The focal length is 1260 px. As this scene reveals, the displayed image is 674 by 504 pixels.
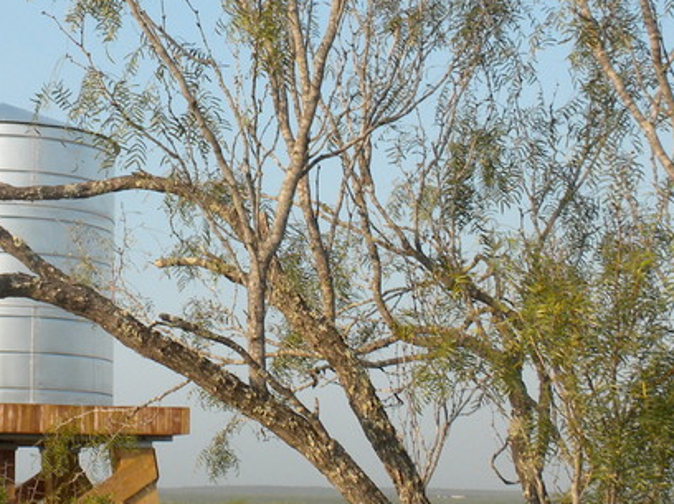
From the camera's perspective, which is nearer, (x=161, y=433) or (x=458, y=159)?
(x=458, y=159)

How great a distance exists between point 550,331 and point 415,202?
57.8 inches

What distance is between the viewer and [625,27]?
641 centimetres

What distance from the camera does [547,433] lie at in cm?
586

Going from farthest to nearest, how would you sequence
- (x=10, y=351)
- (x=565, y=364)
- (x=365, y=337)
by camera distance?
(x=10, y=351)
(x=365, y=337)
(x=565, y=364)

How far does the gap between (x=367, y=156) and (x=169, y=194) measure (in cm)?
105

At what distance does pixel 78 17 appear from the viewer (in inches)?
244

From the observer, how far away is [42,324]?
880 centimetres

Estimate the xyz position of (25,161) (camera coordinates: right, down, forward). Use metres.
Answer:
(-2.21, -0.65, 8.79)

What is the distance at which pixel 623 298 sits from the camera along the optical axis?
5.59 meters

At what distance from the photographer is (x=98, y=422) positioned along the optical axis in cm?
882

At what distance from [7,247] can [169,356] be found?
0.87m

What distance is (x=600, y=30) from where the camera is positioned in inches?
252

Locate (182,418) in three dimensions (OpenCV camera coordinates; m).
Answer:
(-1.20, 1.31, 9.77)

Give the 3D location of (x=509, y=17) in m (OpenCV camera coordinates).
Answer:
(0.90, -1.24, 6.95)

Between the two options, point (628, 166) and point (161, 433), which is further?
point (161, 433)

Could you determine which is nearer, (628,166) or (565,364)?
(565,364)

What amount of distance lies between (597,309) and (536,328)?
0.29 meters

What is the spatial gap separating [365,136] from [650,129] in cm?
126

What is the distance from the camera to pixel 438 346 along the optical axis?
18.9 feet

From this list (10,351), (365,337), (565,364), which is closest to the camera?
(565,364)

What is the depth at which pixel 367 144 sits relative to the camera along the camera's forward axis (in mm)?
6409

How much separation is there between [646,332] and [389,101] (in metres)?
1.62
